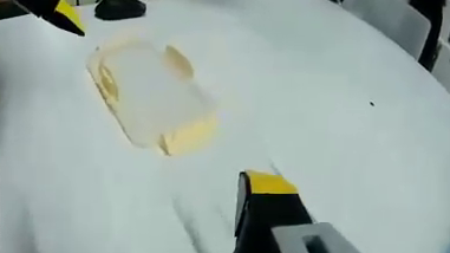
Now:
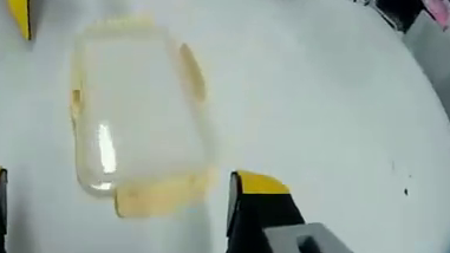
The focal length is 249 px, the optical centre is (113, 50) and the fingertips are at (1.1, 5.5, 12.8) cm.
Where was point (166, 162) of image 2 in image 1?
[183, 118]
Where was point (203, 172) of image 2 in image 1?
[208, 120]
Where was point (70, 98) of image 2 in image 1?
[104, 94]
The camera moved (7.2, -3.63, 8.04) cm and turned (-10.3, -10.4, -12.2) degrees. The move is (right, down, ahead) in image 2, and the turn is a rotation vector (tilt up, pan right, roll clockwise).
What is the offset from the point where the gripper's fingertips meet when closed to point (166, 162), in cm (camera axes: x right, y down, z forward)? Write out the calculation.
In image 1: (183, 118)
Lens distortion: significant, but it mostly cancels in the depth
Corrected for the turn = (183, 118) rotated by (10.3, 10.4, 12.2) degrees = (219, 93)
Parallax in y = 93 − 162 = -69 px
Pixels from centre = 93 − 50 = 43 px
Depth = (focal length × move down − pixels from centre × move ahead) ÷ parallax = (249 × (-3.63) − 43 × 8.04) ÷ (-69) = (-903.87 − 345.72) ÷ (-69) = -1249.59 ÷ (-69) = 18.1 cm
Right of the camera ≈ 4.2 cm
Down from the camera ≈ 9.0 cm
Offset = (right, down, depth) − fingertips = (4.2, 9.0, 18.1) − (1.1, 5.5, 12.8) = (3.1, 3.5, 5.3) cm
If I closed now, would that point be between the fingertips? no
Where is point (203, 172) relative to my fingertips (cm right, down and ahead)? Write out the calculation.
In image 1: (208, 120)
Lens distortion: too large to triangulate
Depth ≈ 16.7 cm
Right of the camera ≈ 7.0 cm
Down from the camera ≈ 9.4 cm
Offset = (right, down, depth) − fingertips = (7.0, 9.4, 16.7) − (1.1, 5.5, 12.8) = (5.9, 3.9, 3.9) cm
If I closed now, would that point be between the fingertips? no
